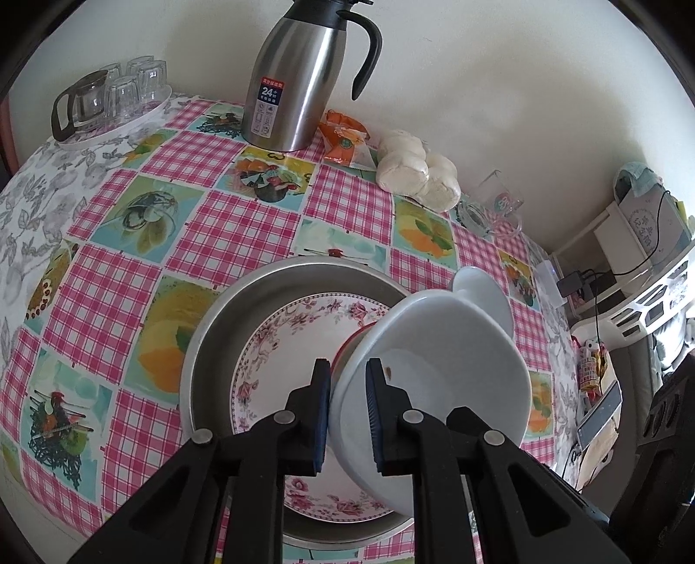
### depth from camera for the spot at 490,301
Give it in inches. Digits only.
12.7

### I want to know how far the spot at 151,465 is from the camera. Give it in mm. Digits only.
142

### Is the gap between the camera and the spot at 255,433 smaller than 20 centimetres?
Yes

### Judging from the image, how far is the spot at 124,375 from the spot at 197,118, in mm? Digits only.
425

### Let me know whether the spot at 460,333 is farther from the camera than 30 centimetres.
No

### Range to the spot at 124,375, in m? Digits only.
0.167

